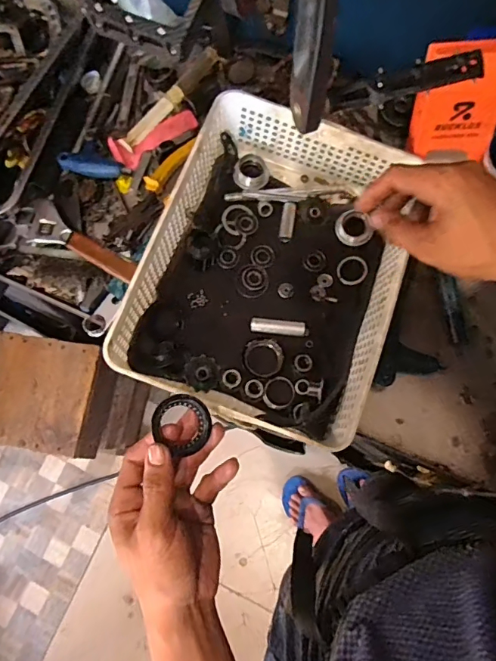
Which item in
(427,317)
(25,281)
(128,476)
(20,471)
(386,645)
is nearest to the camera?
(386,645)

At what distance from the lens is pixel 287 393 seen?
501mm

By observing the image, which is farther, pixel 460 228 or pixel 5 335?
pixel 5 335

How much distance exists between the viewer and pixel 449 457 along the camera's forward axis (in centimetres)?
50.7

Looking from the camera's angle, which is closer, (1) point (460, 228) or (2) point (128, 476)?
(1) point (460, 228)

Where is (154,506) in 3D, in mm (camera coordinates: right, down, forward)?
(-69, 130, 345)

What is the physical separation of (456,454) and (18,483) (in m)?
1.31

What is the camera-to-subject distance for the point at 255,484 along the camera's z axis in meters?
1.32

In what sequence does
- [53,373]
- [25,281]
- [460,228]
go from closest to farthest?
[460,228]
[25,281]
[53,373]

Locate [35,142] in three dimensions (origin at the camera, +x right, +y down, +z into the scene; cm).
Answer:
(-27.9, -24.6, 61.1)

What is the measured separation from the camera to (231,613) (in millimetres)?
1240

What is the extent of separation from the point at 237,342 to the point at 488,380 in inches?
11.02

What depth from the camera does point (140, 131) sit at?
2.001 feet

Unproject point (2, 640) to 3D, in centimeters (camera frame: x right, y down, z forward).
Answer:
(-67.5, 85.2, 128.4)

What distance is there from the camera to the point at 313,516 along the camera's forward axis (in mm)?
1256

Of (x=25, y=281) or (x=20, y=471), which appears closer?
(x=25, y=281)

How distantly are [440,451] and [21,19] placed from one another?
76.3 cm

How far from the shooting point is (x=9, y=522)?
1361 millimetres

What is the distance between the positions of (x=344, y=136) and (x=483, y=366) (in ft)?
0.98

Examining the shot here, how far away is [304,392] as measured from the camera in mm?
498

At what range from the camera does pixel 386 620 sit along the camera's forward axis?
12.89 inches

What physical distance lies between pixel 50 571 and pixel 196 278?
3.961ft

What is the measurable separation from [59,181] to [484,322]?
22.36 inches
